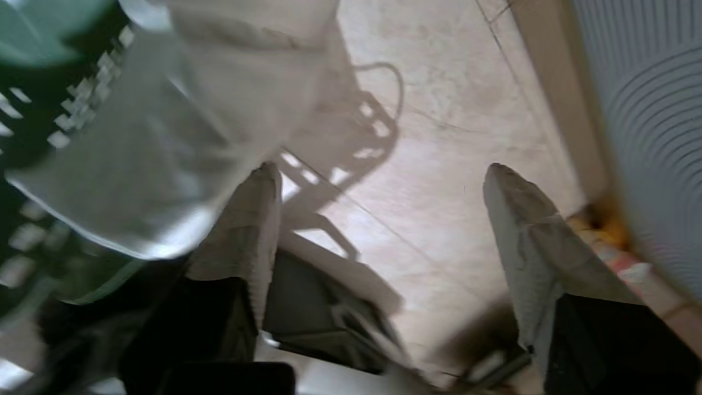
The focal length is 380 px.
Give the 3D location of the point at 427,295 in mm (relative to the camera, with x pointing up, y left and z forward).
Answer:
(-207, -162, 818)

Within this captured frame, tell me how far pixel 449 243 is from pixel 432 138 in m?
0.244

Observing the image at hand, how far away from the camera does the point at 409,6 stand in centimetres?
46.9

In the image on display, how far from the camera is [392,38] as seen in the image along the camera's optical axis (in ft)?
1.588

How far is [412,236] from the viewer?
69.6 centimetres

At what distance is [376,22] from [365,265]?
1.364 feet

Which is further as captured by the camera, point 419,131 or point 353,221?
point 353,221

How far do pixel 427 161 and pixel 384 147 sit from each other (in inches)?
3.20

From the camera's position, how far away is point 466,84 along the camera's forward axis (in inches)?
21.55

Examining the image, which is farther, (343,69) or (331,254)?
(331,254)

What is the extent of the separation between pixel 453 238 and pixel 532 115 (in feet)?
0.853

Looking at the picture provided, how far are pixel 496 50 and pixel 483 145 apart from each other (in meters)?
0.148

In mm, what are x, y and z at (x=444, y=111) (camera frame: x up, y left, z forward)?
(126, -138, 564)

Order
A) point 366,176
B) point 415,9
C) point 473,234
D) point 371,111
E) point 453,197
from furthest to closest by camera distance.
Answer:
point 473,234, point 453,197, point 366,176, point 371,111, point 415,9

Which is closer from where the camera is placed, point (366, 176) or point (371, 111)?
point (371, 111)

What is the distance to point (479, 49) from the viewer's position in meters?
0.523

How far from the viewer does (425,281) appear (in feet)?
2.573

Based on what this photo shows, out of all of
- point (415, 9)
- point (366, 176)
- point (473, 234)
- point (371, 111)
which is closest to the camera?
point (415, 9)

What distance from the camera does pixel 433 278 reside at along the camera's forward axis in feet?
2.577

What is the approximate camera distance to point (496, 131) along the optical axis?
60.9 centimetres

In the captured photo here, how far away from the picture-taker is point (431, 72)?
1.712 ft

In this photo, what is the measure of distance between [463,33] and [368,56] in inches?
5.23

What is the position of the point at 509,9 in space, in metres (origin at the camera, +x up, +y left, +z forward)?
(0.251, -0.212, 0.509)
